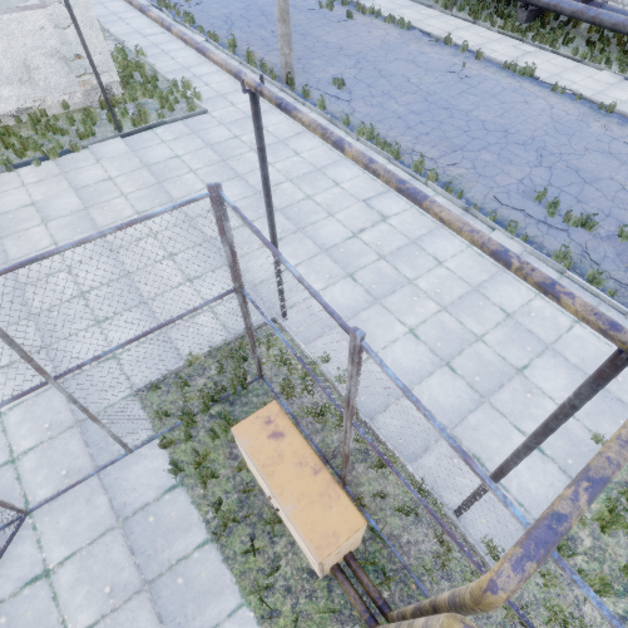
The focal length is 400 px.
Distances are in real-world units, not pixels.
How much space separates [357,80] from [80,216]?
11.4 meters

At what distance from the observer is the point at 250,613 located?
5257 mm

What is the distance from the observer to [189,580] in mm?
5540

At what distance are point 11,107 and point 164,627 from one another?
15.5 m

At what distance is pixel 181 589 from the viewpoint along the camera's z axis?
5.48m

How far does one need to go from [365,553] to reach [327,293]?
5.13m

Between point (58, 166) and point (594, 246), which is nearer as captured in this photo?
point (594, 246)

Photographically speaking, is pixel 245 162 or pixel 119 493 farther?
pixel 245 162

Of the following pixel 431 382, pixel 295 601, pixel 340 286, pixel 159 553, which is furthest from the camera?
pixel 340 286

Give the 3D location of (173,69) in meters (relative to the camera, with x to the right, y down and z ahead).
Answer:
(-5.46, -9.62, 16.74)

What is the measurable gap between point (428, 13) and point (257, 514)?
989 inches

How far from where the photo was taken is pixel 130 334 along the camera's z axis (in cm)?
834

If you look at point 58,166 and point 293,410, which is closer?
point 293,410

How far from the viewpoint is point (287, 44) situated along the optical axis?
14823mm

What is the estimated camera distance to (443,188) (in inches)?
446

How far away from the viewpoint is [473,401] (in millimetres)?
7088

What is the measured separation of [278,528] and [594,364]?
664 centimetres

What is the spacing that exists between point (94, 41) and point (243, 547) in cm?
1572

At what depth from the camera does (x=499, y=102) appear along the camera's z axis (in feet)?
48.4

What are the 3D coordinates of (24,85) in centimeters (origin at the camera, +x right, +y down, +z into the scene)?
(-896, -709, 1354)

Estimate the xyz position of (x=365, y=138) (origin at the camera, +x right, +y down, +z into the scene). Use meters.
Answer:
(1.72, -5.64, 13.12)

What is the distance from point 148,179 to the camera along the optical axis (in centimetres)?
1184

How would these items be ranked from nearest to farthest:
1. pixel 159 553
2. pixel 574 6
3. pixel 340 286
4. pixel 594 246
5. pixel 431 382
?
pixel 159 553
pixel 431 382
pixel 340 286
pixel 594 246
pixel 574 6
